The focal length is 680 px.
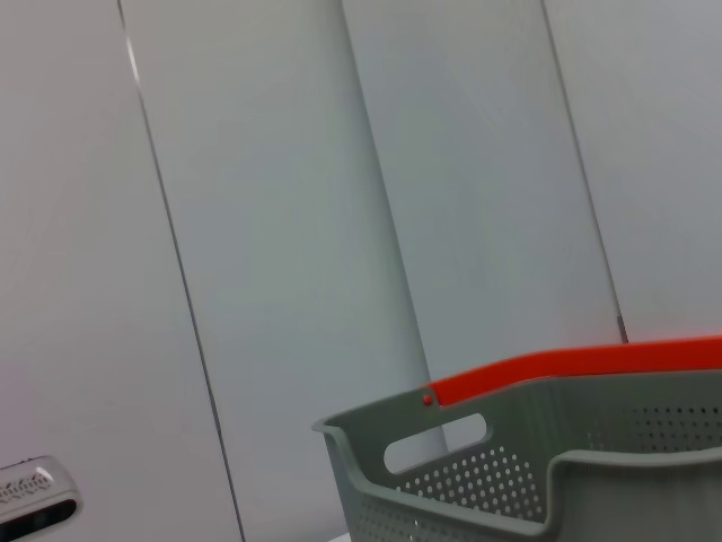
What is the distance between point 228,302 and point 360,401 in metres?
0.224

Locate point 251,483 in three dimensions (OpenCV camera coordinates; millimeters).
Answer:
(-147, 264, 861)

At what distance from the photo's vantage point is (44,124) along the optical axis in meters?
0.807

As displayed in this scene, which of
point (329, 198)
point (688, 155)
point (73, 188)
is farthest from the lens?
point (329, 198)

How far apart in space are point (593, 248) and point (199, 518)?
56.2 centimetres

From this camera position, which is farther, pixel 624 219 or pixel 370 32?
pixel 370 32

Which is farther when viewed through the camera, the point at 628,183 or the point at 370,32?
the point at 370,32

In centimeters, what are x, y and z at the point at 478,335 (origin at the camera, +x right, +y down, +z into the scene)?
(12.5, 7.1, 77.4)

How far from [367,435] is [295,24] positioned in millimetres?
621

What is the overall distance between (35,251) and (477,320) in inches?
20.05

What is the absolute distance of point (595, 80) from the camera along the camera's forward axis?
1.867 feet

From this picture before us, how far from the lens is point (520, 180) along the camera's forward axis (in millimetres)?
668

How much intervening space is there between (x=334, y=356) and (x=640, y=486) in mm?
678

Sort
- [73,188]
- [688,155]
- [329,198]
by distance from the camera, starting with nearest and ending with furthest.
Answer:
[688,155] < [73,188] < [329,198]

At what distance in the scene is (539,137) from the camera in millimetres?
635

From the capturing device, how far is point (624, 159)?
0.555 m

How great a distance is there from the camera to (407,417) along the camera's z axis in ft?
1.932

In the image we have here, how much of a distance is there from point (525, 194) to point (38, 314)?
1.810 ft

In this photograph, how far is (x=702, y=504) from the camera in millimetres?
250

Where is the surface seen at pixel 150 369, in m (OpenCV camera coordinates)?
(-0.262, 0.116, 0.827)

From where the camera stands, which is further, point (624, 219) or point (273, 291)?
point (273, 291)

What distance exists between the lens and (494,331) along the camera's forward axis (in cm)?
74.4

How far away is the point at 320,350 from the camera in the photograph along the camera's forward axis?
91.6cm
